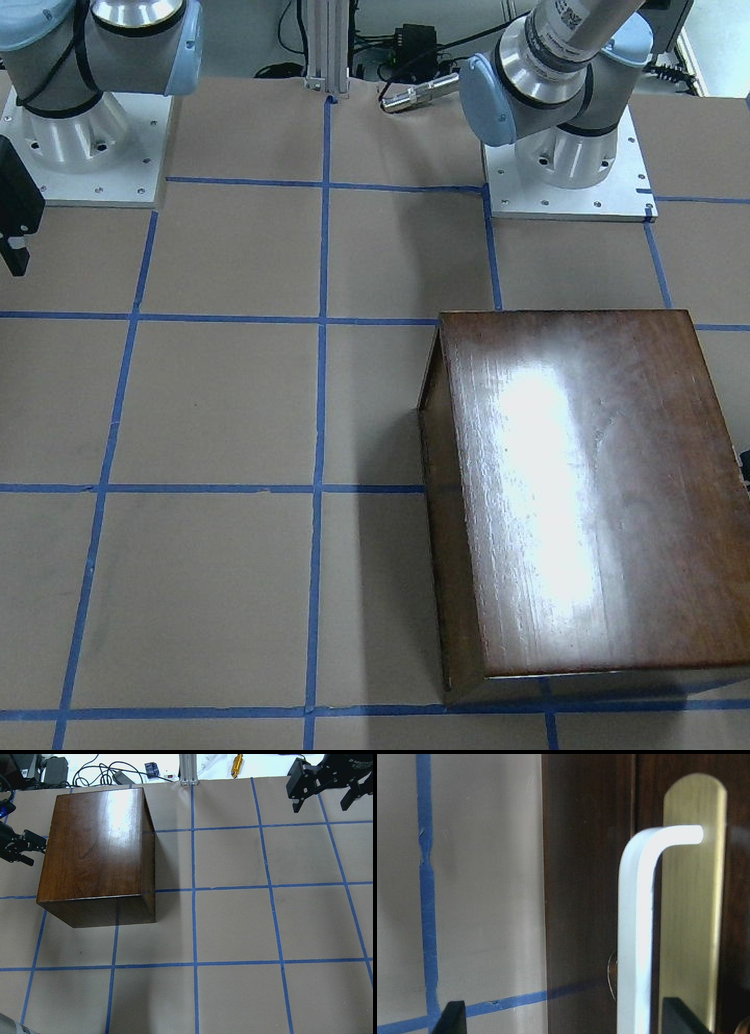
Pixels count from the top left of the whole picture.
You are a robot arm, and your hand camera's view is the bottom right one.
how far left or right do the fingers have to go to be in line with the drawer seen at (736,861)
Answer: 66 mm to the right
